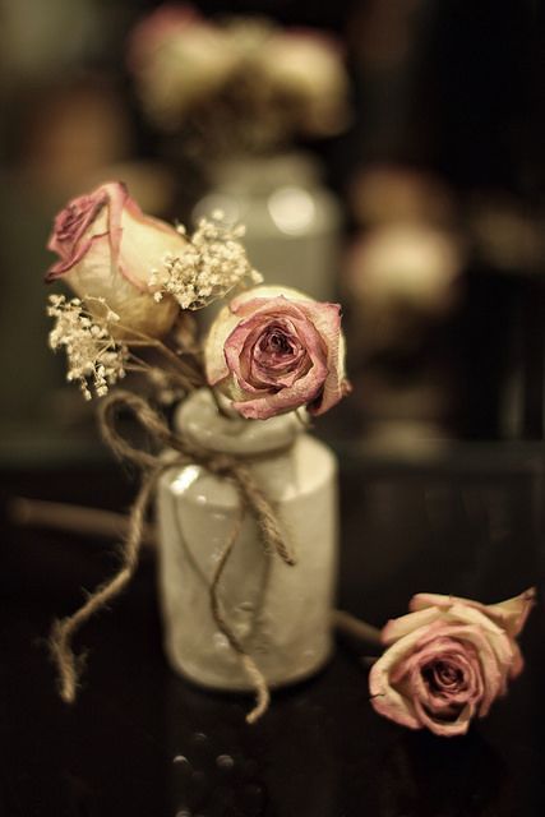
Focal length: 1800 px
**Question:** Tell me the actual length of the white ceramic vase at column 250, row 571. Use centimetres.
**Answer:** 8.6 cm

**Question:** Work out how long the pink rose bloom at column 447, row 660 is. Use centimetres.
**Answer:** 5.8 cm

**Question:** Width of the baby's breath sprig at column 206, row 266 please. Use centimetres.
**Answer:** 3.3 cm

